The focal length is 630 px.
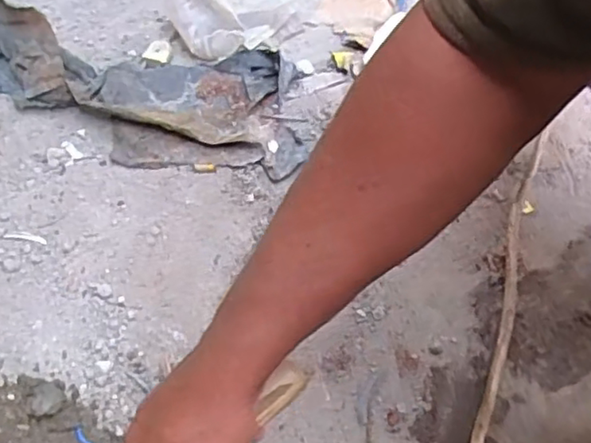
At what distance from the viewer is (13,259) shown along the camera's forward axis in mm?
611

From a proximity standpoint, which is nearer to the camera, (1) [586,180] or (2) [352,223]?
(2) [352,223]

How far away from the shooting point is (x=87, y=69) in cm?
73.2

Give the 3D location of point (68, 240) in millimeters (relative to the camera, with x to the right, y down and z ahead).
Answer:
(-238, 20, 635)

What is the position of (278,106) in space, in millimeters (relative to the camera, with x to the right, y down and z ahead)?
(-22, -135, 745)

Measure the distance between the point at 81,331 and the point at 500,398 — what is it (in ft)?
1.299

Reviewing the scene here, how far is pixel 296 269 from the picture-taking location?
1.184 feet

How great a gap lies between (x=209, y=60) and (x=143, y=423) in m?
0.512

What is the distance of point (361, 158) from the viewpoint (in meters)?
0.342

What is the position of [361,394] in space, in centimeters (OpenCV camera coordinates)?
(6.0, 16.0, 59.0)

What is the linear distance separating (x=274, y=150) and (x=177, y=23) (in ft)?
0.704

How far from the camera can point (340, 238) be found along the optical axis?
35.2cm

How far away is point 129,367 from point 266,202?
228 mm

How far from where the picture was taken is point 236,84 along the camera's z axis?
756 mm

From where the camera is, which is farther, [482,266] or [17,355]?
[482,266]

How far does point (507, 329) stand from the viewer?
62.4 cm

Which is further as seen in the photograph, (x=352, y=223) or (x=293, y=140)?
(x=293, y=140)

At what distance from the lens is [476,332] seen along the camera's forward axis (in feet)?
2.078

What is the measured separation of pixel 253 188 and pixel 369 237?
0.355m

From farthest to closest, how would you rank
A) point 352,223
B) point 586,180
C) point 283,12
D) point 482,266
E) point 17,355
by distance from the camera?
point 283,12 > point 586,180 > point 482,266 > point 17,355 > point 352,223

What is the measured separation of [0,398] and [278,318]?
13.09 inches

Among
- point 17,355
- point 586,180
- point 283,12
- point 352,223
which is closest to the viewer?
point 352,223

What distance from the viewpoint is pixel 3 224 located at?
2.071ft
